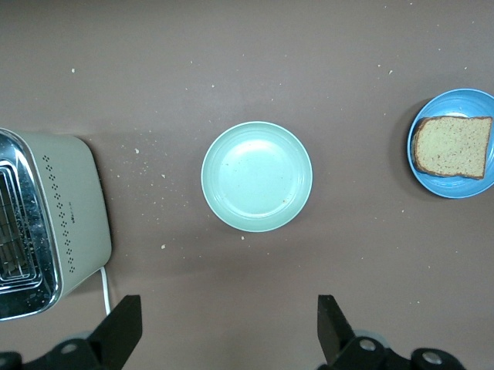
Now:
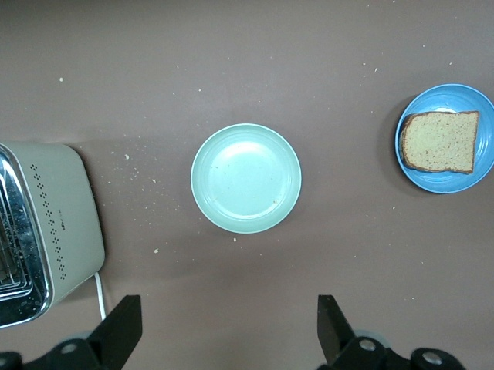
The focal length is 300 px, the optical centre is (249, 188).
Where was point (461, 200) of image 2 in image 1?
[471, 206]
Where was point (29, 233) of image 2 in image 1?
[40, 224]
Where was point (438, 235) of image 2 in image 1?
[445, 240]
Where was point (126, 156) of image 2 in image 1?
[136, 151]
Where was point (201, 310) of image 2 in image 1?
[206, 307]
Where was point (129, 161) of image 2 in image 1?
[139, 155]
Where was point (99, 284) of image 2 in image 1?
[104, 279]
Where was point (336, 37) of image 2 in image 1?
[351, 37]
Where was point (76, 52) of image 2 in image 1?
[89, 43]
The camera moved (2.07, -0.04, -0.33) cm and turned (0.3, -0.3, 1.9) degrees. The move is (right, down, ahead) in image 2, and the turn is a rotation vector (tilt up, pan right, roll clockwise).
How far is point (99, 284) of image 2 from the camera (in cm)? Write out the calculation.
In image 1: (104, 279)
Lens distortion: small
With the camera's turn undone = (104, 279) rotated by (-0.3, 0.3, -1.9) degrees = (109, 285)
Parallax in x = 109 − 99 = 10 px
Pixels from centre = 109 − 249 = -140 px
Depth = (focal length × move right − pixels from centre × move ahead) / parallax = (300 × 2.07 − (-140) × (-0.33)) / 10 = (621 − 46.2) / 10 = 574.8 / 10 = 57.5 cm
